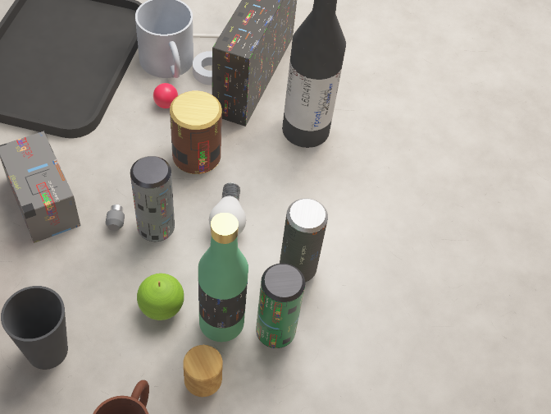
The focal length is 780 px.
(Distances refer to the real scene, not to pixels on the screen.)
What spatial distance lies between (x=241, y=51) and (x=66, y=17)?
39.9 cm

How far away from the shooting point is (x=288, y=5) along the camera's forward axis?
4.092ft

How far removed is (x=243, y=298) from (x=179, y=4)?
551 mm

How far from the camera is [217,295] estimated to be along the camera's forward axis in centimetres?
92.2

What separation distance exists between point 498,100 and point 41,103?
29.54 inches

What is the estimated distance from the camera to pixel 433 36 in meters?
1.395

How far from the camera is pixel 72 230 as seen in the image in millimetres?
1106

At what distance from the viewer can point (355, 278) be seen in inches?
43.01

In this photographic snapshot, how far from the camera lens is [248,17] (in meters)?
1.172

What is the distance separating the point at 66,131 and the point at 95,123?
0.046 m

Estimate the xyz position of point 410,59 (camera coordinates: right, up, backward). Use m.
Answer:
(0.234, 0.255, -1.356)

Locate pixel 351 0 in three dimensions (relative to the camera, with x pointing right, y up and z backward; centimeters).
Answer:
(13.9, 37.9, -143.6)

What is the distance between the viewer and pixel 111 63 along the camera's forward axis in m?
1.296

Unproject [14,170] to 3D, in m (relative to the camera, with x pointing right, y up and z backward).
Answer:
(-0.358, 0.050, -1.069)

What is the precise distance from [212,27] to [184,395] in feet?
2.213

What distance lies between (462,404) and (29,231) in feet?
2.026

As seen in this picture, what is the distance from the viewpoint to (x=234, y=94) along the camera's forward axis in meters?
1.190

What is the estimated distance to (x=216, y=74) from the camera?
3.839 ft
